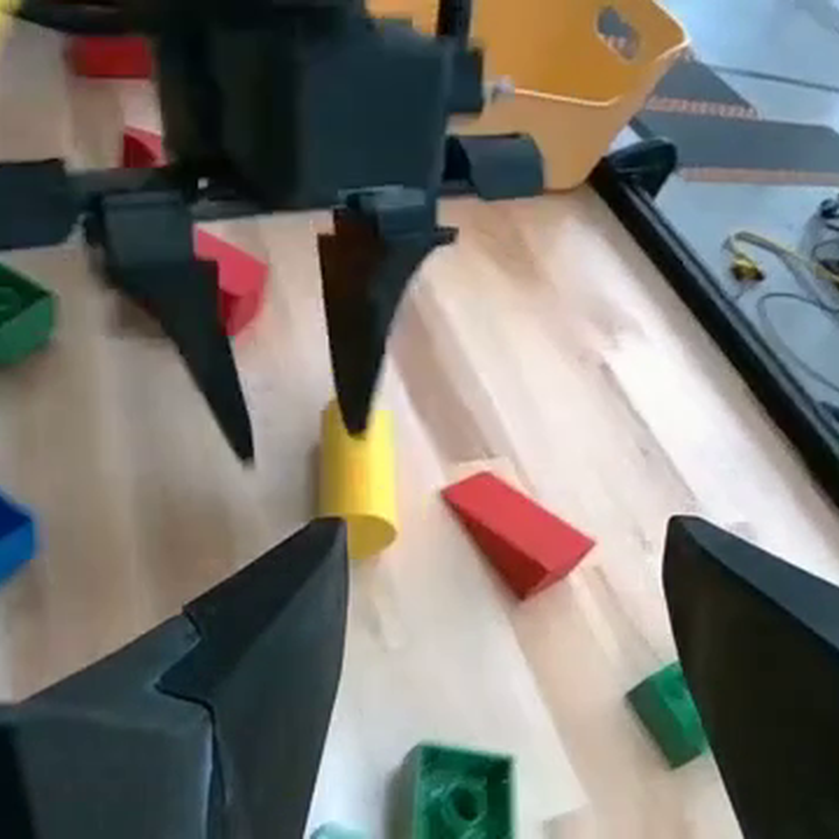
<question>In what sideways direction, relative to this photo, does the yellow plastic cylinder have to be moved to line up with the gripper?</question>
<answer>Right</answer>
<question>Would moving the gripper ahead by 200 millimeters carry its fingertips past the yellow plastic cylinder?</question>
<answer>Yes</answer>
